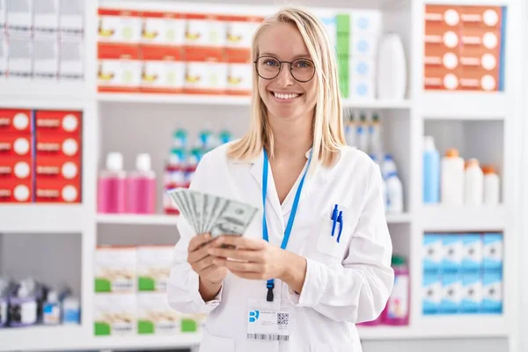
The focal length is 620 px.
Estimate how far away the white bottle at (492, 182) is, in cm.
310.0
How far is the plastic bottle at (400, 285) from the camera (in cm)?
303.9
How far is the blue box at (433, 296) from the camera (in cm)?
306.1
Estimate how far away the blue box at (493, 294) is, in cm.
310.5
